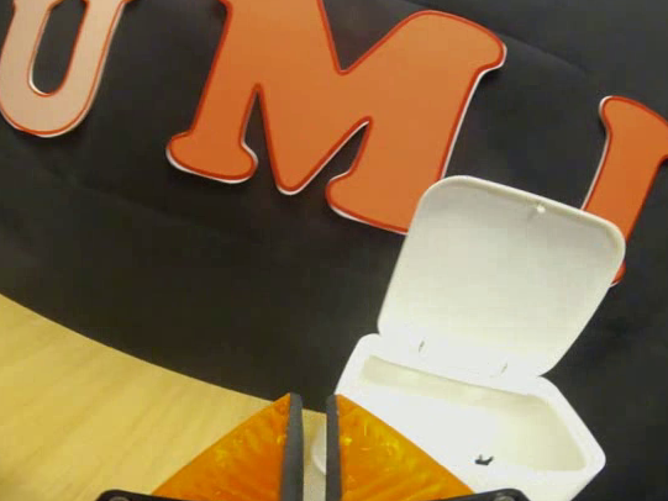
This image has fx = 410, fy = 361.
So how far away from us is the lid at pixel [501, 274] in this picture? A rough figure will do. 13 in
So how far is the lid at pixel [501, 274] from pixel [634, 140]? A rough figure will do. 14 in
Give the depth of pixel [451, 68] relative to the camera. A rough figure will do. 16 in
